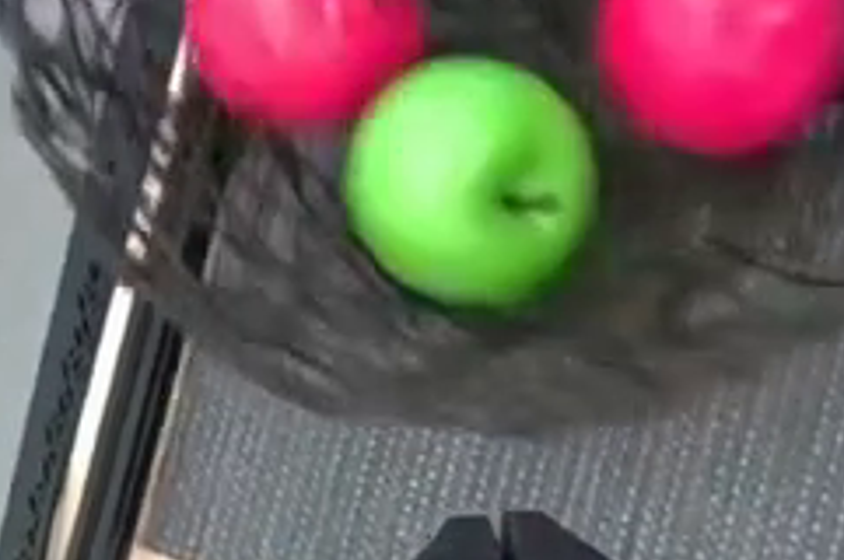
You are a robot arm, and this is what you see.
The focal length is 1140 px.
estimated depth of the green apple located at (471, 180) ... 38.4cm
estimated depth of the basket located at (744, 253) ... 41.7cm
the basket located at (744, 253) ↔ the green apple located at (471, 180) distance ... 11.0cm
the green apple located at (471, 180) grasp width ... 8.6cm
